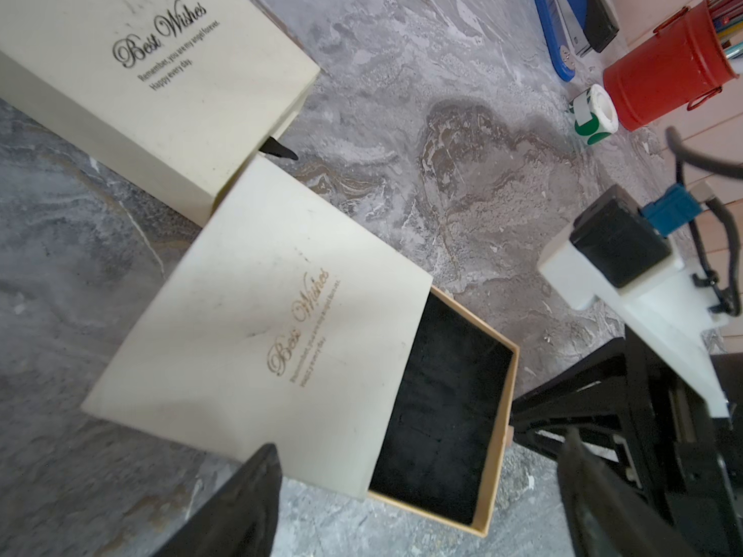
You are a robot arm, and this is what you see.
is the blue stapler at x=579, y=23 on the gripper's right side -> Yes.
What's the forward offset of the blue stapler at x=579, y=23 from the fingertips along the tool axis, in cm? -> 35.6 centimeters.
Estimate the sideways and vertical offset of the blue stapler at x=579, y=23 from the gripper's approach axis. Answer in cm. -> Right: 16.6 centimeters, up: 13.3 centimeters.
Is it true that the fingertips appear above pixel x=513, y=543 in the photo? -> Yes.
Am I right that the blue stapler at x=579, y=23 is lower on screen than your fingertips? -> No.
